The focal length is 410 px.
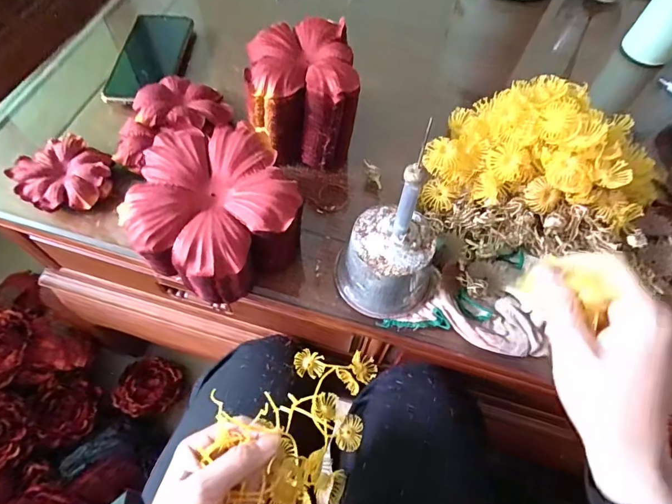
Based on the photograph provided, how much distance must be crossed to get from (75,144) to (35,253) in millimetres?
203

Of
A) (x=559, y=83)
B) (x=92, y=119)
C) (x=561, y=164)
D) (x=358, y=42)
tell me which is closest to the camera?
(x=561, y=164)

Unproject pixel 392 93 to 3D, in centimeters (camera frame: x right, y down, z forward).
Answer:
(11.1, -31.1, 80.9)

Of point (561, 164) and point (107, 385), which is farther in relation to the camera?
point (107, 385)

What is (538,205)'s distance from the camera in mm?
390

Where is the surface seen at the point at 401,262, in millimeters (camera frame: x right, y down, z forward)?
(51, 8, 320)

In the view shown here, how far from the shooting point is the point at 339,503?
40.2 cm

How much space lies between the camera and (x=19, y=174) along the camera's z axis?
1.293 ft

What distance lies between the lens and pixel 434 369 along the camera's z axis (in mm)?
420

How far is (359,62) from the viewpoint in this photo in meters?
0.764

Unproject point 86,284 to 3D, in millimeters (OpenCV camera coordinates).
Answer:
(-350, 46, 580)

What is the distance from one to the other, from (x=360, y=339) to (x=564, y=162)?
28.4 centimetres

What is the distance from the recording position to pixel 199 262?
12.21 inches

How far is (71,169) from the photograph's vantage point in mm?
409

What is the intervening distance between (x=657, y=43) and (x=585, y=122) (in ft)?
1.129

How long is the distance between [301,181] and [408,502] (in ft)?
1.049

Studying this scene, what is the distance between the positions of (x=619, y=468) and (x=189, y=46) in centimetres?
61.2

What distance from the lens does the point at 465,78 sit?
0.804 m

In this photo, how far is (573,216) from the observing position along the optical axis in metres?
0.377

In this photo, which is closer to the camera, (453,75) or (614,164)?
(614,164)

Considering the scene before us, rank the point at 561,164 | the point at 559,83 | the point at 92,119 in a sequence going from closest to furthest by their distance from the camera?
the point at 561,164
the point at 559,83
the point at 92,119

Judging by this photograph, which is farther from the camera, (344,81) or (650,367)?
(344,81)

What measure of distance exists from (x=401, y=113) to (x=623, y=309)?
0.671m
